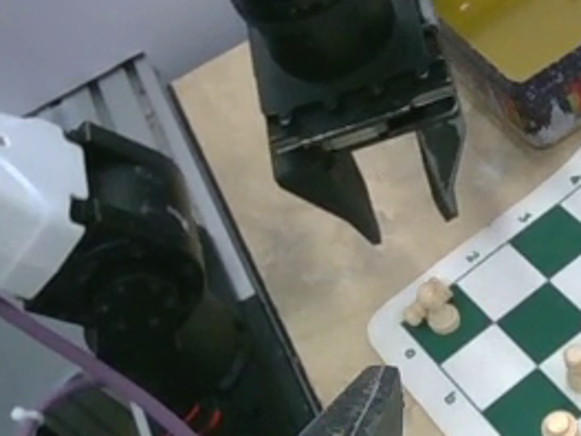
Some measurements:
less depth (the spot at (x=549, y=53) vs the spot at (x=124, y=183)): The spot at (x=124, y=183).
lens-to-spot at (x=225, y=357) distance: 516 mm.
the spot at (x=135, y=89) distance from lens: 739 mm.
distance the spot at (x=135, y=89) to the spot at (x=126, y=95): 9 mm.
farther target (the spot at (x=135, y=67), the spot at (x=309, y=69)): The spot at (x=135, y=67).
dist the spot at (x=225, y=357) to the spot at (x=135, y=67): 311 mm.
